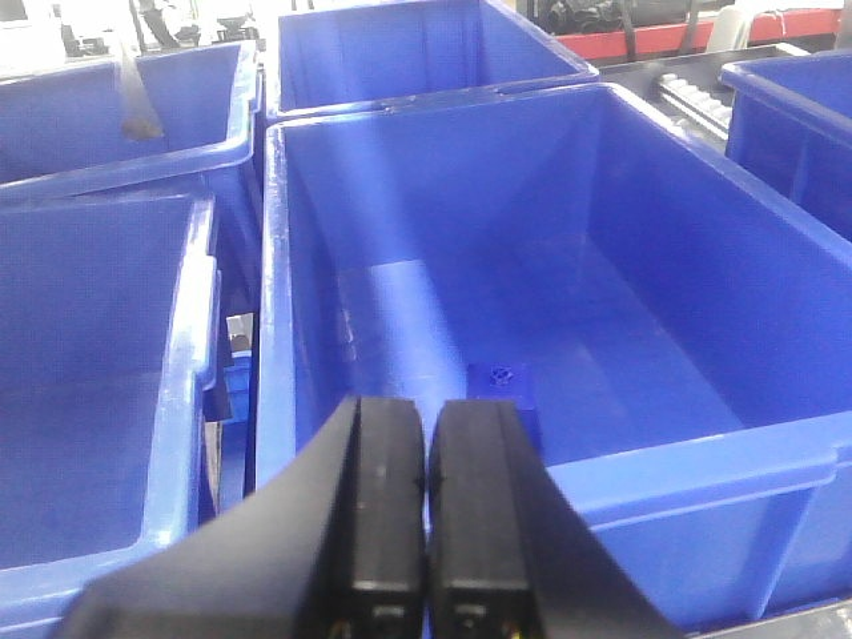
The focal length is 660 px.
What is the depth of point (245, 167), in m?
0.54
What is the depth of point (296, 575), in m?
0.07
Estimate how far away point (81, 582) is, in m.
0.24
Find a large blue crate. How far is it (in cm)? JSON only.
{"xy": [353, 59], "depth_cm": 104.5}
